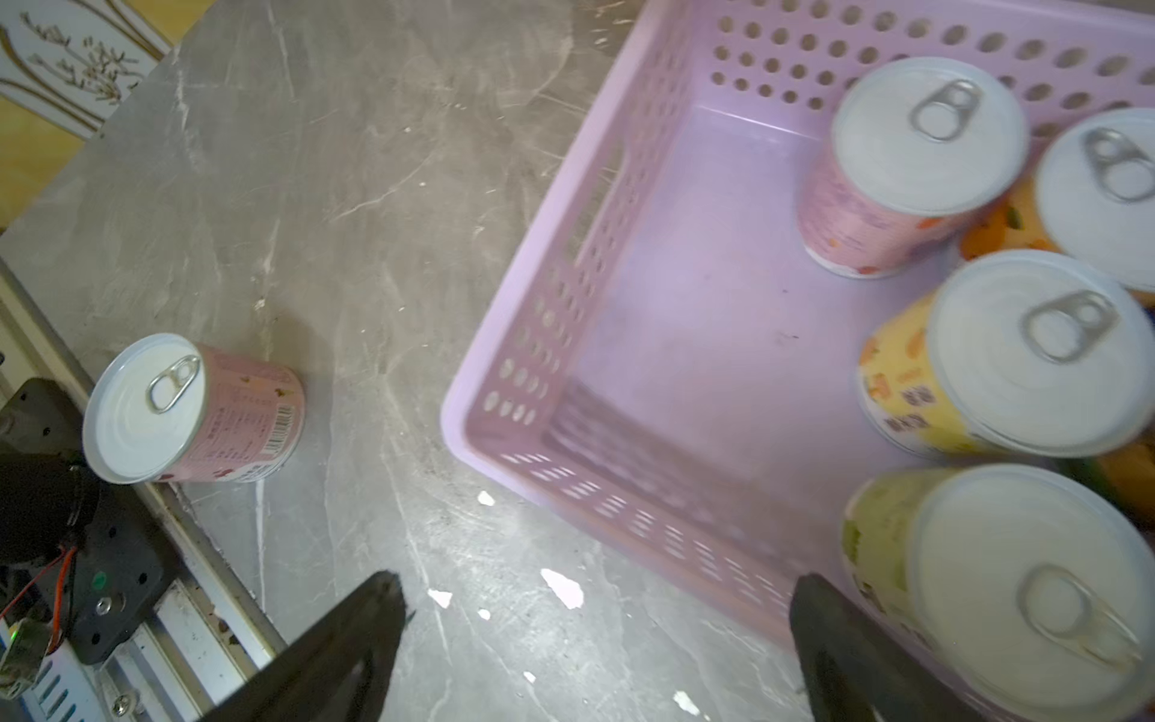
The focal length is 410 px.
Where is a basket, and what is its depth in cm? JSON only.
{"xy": [651, 399], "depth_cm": 23.5}
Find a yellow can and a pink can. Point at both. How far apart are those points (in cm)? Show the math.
Yellow can: pixel (1016, 362), depth ≈ 15.5 cm
Pink can: pixel (194, 412), depth ≈ 21.2 cm
Difference across the image ≈ 37.1 cm
Depth difference = 21.2 − 15.5 = 5.7 cm
Straight-line distance = √(difference across the image² + depth difference²) = √(37.1² + 5.7²) = 37.5 cm
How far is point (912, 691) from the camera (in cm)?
6.2
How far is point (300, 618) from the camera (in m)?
0.238
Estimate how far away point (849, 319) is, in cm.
22.7
